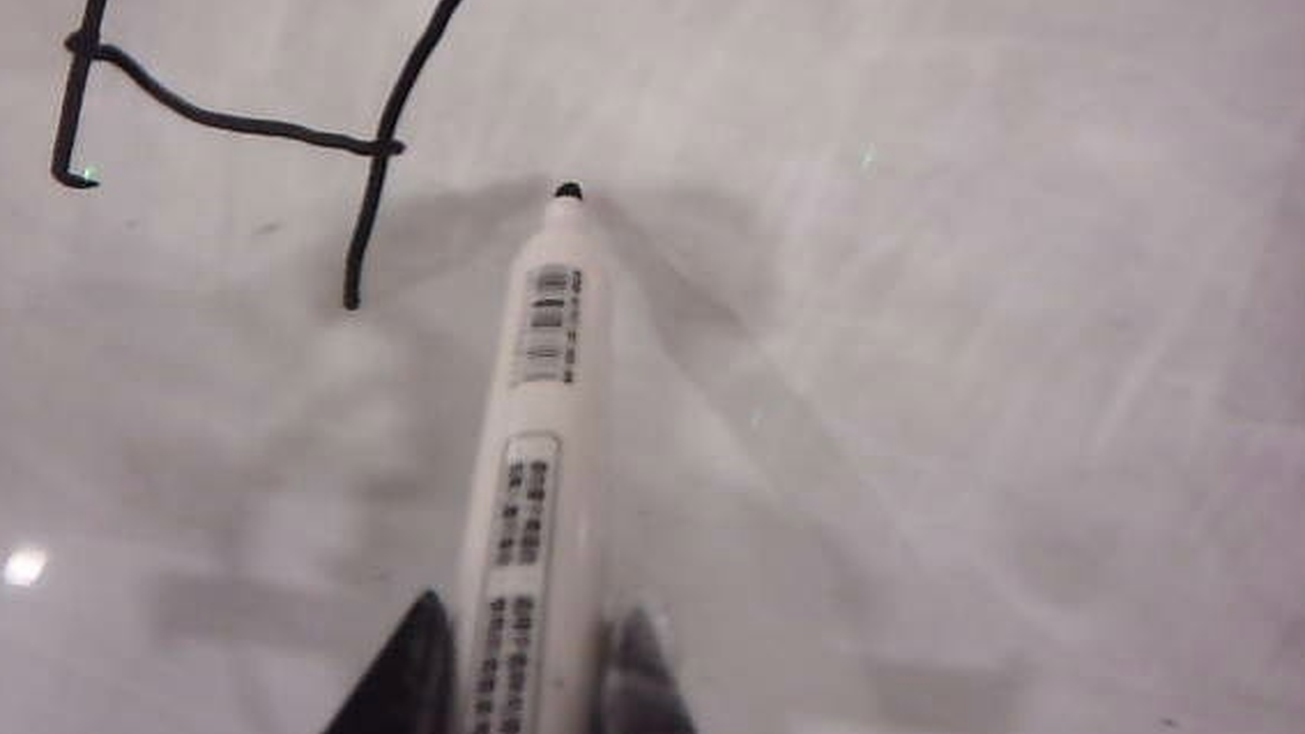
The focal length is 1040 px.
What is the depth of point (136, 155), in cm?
19.3
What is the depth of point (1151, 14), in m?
0.155
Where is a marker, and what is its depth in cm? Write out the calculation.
Pixel: (528, 488)
Opposite edges: (472, 484), (598, 487)
Size in pixels = √((598 − 472)² + (487 − 484)²) = 126 px
Actual size ≈ 1.4 cm
Distance from the camera = focal length × actual size / size in pixels = 1040 × 1.4 / 126 = 11.6 cm
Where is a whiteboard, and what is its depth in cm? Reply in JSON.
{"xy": [970, 143], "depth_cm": 16.7}
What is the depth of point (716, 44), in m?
0.167
